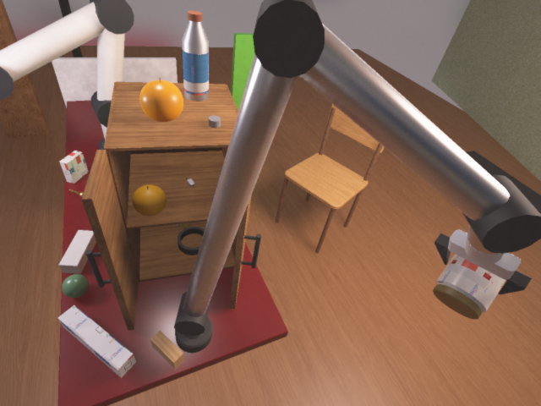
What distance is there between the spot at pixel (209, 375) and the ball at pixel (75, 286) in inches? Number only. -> 40.0
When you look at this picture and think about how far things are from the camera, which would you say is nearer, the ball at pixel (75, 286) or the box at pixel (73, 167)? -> ball
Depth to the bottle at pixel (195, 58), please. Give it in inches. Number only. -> 26.6
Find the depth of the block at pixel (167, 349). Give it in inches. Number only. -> 27.0
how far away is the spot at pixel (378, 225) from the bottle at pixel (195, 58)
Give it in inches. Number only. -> 84.2
